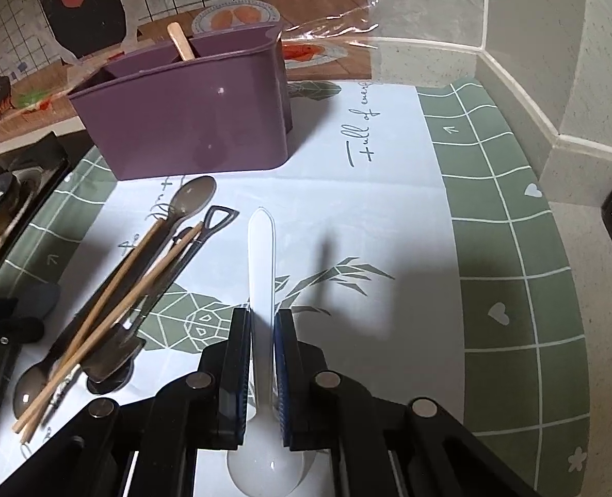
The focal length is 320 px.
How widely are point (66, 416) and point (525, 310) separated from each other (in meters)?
0.292

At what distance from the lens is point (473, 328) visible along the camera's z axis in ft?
0.530

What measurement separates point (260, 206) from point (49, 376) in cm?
20.2

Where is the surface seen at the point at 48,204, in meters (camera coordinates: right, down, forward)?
(-0.261, -0.044, 0.244)

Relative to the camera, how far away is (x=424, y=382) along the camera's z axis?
14.8 centimetres

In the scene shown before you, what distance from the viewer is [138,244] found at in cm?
22.2

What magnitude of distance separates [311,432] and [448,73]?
40.0 centimetres

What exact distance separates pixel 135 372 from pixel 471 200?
258 millimetres

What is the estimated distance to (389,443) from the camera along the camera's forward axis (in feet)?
0.224

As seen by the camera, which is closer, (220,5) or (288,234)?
(288,234)

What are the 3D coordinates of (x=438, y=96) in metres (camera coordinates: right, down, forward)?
(0.160, -0.172, 0.316)

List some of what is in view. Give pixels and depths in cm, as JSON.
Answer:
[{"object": "wooden stick", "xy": [180, 42], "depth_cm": 22.1}, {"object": "purple utensil holder", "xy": [191, 119], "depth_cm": 21.8}, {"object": "white spoon", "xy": [260, 249], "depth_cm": 10.9}]

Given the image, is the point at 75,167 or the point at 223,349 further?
the point at 75,167

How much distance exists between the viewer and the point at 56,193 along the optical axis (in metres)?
0.254

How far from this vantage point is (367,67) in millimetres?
338

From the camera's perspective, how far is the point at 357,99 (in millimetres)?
321

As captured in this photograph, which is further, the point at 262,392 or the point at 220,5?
the point at 220,5

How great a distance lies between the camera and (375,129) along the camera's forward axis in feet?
0.932
